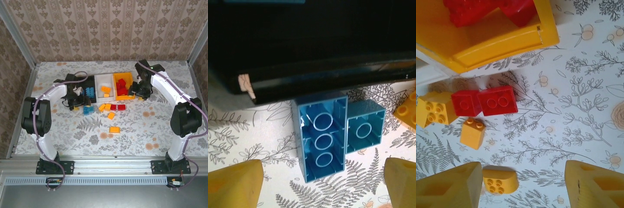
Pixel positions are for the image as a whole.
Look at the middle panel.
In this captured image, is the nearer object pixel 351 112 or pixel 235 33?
pixel 235 33

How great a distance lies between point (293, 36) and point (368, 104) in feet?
0.233

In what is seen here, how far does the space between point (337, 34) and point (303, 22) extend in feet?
0.074

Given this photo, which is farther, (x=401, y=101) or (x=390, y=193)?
(x=401, y=101)

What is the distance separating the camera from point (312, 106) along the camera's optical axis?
11.1 centimetres

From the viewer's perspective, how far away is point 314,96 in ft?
0.330

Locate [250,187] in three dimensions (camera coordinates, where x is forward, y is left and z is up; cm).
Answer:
(8.1, 2.9, -4.0)

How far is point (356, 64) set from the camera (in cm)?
7.1

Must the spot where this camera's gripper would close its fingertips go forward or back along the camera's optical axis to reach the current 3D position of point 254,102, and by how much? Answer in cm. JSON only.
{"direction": "back", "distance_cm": 2.2}

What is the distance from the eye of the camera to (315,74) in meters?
0.069

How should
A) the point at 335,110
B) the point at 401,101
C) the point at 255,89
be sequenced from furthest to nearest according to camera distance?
the point at 401,101 → the point at 335,110 → the point at 255,89

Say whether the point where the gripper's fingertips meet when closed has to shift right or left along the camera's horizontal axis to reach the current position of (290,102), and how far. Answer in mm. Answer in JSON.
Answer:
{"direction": "left", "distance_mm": 22}

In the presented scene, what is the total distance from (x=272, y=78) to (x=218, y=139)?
76mm

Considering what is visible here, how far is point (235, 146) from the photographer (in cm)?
11.9

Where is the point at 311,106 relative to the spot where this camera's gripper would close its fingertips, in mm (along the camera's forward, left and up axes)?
(18, 7, 33)

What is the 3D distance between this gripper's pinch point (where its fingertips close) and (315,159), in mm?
25

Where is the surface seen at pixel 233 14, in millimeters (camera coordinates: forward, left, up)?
(85, 39, 44)

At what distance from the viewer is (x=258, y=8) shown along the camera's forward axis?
8.7 cm

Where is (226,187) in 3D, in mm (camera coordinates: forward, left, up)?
(65, 32, -32)

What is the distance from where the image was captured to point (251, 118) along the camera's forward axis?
0.374 feet

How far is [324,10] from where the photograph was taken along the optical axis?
0.096 metres

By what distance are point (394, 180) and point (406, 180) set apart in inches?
0.49

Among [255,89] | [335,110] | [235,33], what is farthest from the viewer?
[335,110]

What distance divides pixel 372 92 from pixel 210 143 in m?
0.124

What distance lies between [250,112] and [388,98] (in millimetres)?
113

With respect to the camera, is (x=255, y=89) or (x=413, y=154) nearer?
(x=255, y=89)

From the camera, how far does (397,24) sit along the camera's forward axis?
0.103 meters
